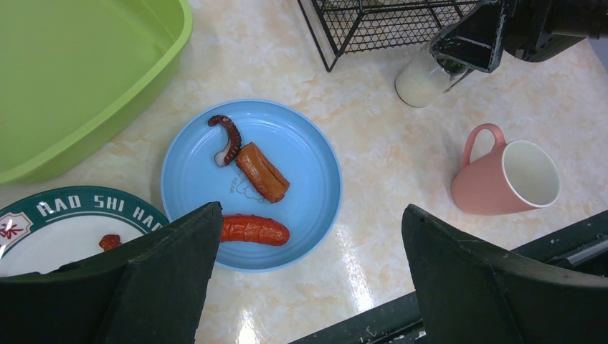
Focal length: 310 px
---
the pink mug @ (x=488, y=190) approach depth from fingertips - 14 centimeters.
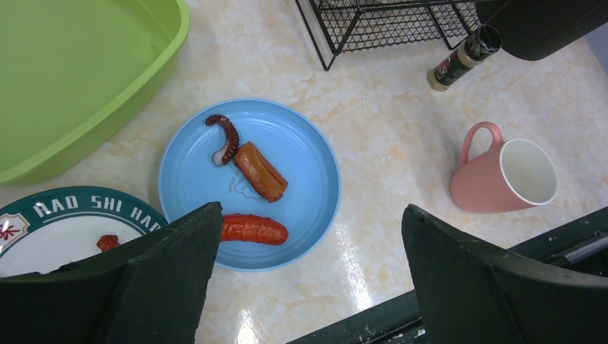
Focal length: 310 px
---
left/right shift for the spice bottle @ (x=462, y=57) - 21 centimeters to the right.
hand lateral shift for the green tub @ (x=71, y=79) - 27 centimeters to the left.
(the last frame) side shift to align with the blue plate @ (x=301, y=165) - 1 centimeter to the left.
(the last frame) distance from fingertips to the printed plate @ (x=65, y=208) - 28 centimeters.
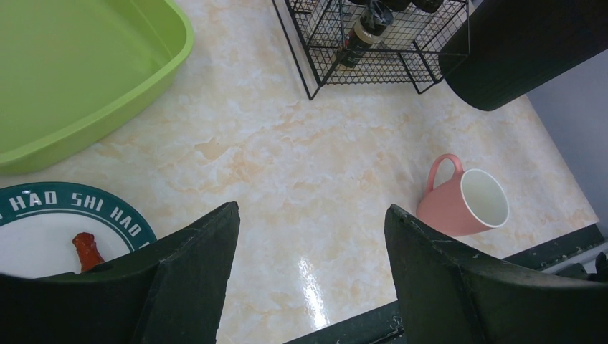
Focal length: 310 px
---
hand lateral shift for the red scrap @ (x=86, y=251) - 21 centimeters to the left.
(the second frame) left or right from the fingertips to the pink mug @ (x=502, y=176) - Right.
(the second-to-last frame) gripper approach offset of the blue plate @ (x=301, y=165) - 17 centimeters.
